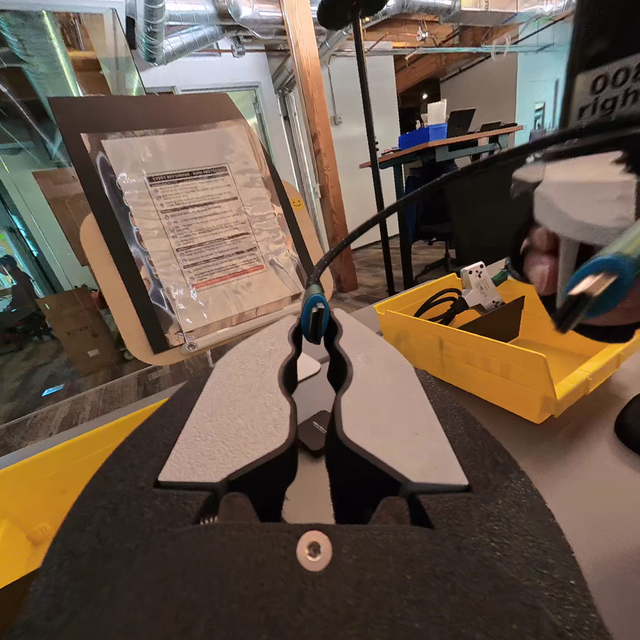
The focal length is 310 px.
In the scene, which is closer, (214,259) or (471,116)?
(214,259)

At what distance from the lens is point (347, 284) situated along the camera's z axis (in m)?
3.428

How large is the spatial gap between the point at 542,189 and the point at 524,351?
0.838 feet

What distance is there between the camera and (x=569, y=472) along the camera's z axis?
0.295 m

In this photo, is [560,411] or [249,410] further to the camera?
[560,411]

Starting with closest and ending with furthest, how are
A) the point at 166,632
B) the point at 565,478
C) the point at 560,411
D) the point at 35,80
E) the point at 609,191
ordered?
the point at 166,632 < the point at 609,191 < the point at 565,478 < the point at 560,411 < the point at 35,80

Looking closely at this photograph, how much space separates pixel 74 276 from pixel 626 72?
6396 millimetres

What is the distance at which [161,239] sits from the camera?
0.448 meters

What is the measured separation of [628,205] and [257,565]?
133 mm

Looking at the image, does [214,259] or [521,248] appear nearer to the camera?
[521,248]

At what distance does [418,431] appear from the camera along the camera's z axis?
0.073 metres

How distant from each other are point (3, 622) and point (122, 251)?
386 millimetres

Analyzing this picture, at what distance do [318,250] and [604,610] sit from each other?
52.1cm

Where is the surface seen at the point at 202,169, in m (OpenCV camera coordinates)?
(-0.181, -0.228, 0.480)

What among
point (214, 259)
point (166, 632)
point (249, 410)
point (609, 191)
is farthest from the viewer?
point (214, 259)

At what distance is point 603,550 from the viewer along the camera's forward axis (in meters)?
0.231

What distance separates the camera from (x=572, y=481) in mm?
286

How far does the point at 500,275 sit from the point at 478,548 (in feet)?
1.864

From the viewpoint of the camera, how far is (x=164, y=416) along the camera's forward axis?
0.076 m

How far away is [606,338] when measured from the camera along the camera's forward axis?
20.0cm

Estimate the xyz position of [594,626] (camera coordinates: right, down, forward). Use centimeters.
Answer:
(4.1, 4.6, 4.3)

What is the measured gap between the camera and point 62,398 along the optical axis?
2455mm

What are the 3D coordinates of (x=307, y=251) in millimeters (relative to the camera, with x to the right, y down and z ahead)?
(-23, -119, 545)
